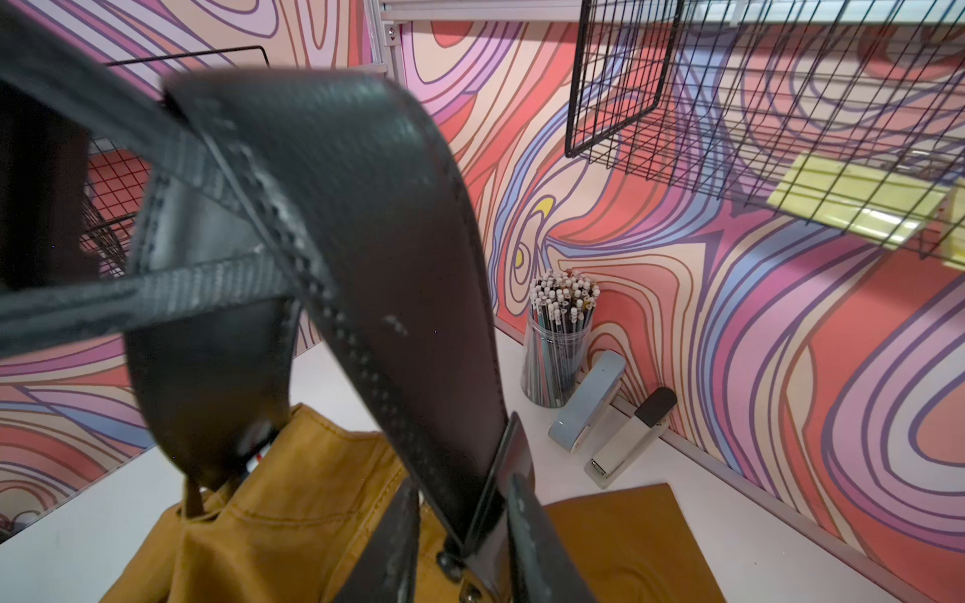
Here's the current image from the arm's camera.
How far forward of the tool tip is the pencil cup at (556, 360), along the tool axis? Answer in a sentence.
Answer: Along the gripper's pointing direction, the pencil cup at (556, 360) lies ahead of the fingertips by 0.316 m.
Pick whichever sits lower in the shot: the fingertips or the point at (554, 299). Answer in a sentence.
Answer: The fingertips are lower in the shot.
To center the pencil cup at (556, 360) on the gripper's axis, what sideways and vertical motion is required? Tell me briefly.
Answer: The gripper should go 0.119 m right and 0.184 m down.
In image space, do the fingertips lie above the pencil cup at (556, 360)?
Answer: No.
